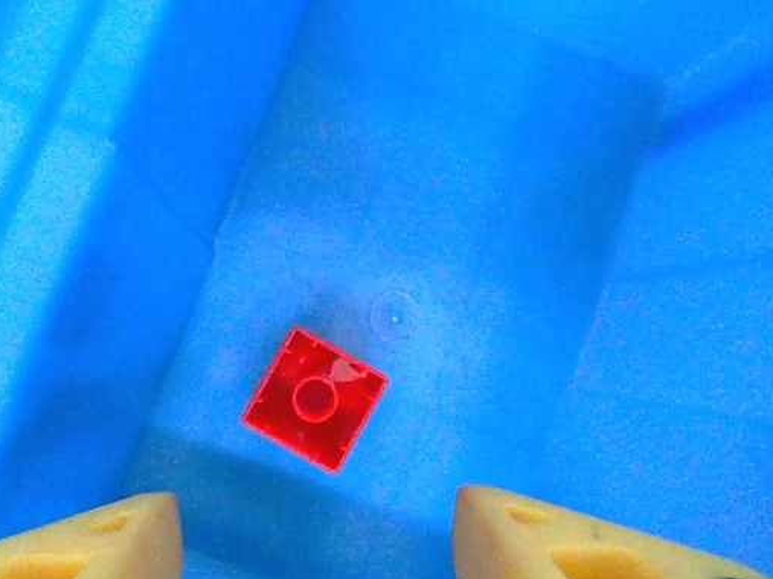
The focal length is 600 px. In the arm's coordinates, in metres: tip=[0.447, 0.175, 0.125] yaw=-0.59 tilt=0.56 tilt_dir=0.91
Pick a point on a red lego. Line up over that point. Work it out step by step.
Red lego: pixel (313, 398)
Going straight down, the gripper lands at: (304, 449)
Offset right in the picture ~ 0.003 m
Offset up in the picture ~ 0.014 m
Picture right, in the arm's axes = (cos(yaw), sin(yaw)) = (cos(-0.59), sin(-0.59)) = (0.831, -0.556)
Picture up, in the arm's axes = (-sin(yaw), cos(yaw)) = (0.556, 0.831)
Move = offset right * picture right + offset up * picture up = 0.003 * (0.831, -0.556) + 0.014 * (0.556, 0.831) = (0.010, 0.010) m
Goal = tip + move = (0.447, 0.175) + (0.010, 0.010) = (0.457, 0.185) m
Distance to move = sqrt(0.010**2 + 0.010**2) = 0.014 m
Lined up already (within 0.02 m)? 0.014 < 0.02, so yes
